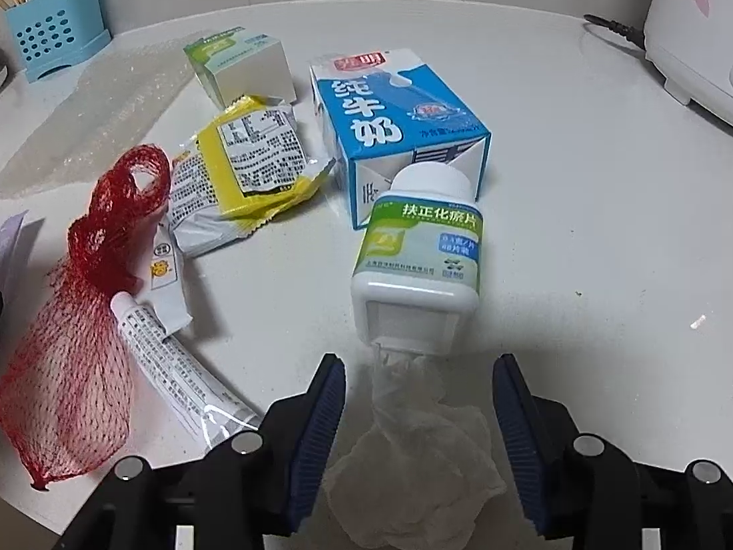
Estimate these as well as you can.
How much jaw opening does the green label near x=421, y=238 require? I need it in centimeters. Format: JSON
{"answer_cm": 4}
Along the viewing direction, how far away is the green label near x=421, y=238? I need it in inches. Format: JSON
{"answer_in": 5}
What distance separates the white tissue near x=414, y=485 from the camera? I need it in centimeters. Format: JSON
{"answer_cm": 12}
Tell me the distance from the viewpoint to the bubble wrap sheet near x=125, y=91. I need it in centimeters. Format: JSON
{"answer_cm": 27}
